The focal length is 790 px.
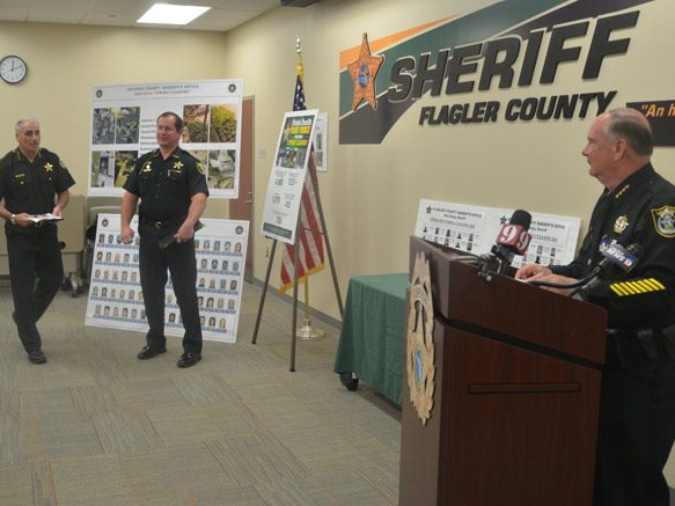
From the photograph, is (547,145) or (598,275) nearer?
(598,275)

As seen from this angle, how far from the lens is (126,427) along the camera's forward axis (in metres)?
4.10

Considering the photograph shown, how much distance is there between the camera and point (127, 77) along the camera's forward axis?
29.2 feet

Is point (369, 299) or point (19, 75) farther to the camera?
point (19, 75)

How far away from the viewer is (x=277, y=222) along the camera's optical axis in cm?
553

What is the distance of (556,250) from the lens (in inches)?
153

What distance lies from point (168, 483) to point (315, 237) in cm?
272

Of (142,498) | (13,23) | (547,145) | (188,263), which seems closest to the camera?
(142,498)

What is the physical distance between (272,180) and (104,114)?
1598 millimetres

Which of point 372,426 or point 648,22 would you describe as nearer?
point 648,22

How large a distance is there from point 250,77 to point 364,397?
4730mm

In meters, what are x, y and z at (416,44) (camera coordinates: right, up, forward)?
(0.51, 1.36, 5.14)

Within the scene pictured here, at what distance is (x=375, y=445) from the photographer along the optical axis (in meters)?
3.91

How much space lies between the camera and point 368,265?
5.92 meters

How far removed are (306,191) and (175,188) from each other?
946 mm

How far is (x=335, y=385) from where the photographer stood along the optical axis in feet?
16.0

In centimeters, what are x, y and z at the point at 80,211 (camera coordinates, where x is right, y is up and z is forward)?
(-254, 41, 780)

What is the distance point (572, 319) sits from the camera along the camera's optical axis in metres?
1.98

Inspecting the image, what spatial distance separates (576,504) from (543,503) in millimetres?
101

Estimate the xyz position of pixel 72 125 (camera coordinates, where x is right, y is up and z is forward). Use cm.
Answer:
(-294, 141, 878)

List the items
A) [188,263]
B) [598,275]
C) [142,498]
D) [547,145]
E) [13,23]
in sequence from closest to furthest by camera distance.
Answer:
[598,275], [142,498], [547,145], [188,263], [13,23]

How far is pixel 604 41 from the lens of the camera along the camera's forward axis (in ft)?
11.7

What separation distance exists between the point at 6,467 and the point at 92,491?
0.52 m
